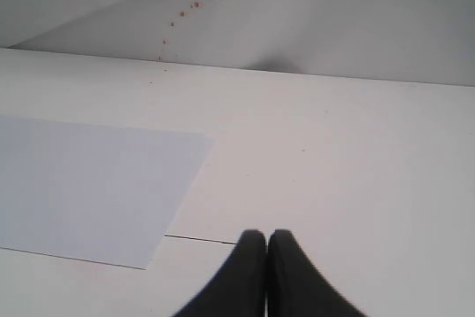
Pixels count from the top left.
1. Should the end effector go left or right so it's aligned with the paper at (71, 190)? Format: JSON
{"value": "left"}
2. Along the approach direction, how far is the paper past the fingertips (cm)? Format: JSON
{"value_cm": 29.0}
